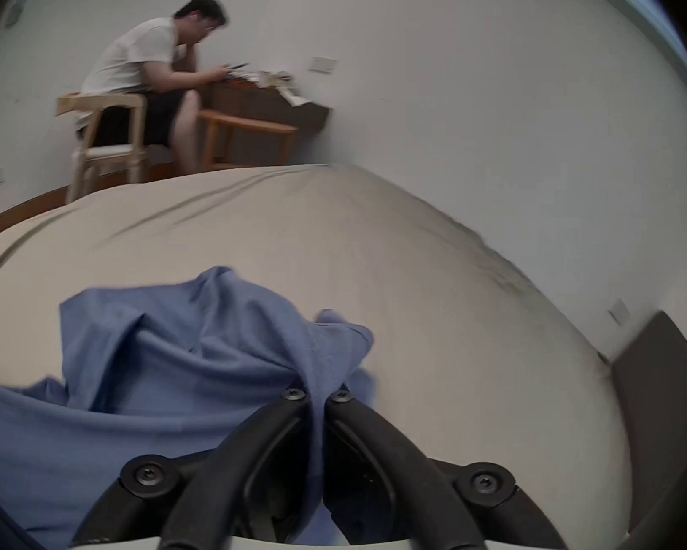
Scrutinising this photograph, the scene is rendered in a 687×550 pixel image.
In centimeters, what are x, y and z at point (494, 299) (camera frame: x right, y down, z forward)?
(45.4, 7.5, 63.3)

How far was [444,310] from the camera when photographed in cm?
47.9

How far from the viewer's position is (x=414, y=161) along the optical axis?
1071 mm

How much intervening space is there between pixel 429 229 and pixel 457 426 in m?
0.713

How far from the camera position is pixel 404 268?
1.784 ft

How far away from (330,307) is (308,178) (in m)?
0.588

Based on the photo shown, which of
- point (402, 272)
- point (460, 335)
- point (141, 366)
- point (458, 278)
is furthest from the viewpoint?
point (458, 278)

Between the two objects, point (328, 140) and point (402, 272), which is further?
point (328, 140)

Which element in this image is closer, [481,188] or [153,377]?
[153,377]

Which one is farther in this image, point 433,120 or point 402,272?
point 433,120

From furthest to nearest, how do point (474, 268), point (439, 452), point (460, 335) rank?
point (474, 268), point (460, 335), point (439, 452)

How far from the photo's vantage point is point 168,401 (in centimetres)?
14.9

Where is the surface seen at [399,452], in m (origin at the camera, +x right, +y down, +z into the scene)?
(0.017, 0.051, 0.056)

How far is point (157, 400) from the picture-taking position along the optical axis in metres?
0.146

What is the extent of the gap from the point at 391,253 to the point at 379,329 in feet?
0.857

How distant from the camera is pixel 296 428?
7.1cm

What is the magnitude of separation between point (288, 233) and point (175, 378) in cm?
35.6

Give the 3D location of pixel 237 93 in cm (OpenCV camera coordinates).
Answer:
(-41.7, -74.4, 73.4)

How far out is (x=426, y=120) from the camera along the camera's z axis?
3.139 ft

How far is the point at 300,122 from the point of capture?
3.361 ft

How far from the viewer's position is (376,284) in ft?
1.476

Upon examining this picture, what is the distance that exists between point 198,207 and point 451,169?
105.7 centimetres

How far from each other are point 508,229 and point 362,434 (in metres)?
1.215
